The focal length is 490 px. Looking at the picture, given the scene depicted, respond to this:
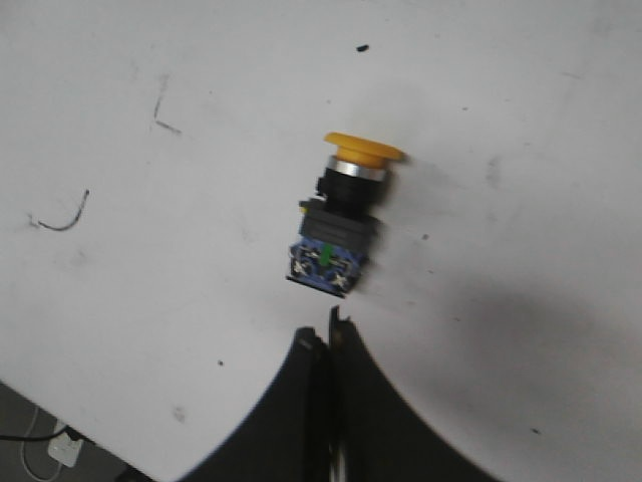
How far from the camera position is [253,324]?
0.281 metres

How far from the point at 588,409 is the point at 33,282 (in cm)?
32.1

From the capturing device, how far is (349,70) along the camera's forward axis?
0.256 m

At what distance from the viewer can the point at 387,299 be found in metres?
0.262

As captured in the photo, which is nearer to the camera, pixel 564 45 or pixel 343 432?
pixel 343 432

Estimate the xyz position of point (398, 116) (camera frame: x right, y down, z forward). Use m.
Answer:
(0.041, -0.057, 0.252)

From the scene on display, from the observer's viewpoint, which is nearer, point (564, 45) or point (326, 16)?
point (564, 45)

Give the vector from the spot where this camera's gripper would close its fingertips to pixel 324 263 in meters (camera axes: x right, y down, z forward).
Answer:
(0.000, -0.015, 0.127)

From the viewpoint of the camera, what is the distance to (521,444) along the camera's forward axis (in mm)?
252

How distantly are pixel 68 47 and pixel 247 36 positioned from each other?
0.111 metres

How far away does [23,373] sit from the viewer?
1.047ft

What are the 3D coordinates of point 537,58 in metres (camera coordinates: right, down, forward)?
(0.103, -0.080, 0.235)

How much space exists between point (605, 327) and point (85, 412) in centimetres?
29.9

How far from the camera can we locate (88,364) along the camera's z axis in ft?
1.009

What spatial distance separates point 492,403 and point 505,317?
0.045m

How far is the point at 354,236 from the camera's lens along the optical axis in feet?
0.774

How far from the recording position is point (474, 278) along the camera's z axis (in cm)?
25.0

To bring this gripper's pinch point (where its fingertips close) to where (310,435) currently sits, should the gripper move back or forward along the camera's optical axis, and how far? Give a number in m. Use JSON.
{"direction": "back", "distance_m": 0.043}

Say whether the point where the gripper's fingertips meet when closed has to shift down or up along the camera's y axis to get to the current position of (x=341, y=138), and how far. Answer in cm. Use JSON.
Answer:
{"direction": "up", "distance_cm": 7.5}

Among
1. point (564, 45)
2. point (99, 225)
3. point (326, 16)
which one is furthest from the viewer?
point (99, 225)

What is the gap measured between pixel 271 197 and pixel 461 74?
11.6 cm

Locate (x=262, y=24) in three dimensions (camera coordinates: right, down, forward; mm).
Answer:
(-29, -108, 264)

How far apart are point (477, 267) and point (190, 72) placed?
0.187 metres

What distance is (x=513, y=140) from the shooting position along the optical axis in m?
0.241

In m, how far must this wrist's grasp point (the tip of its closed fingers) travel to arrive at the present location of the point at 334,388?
0.020

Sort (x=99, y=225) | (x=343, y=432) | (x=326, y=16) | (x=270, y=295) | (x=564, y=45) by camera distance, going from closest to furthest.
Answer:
(x=343, y=432), (x=564, y=45), (x=326, y=16), (x=270, y=295), (x=99, y=225)

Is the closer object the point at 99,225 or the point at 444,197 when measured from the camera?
the point at 444,197
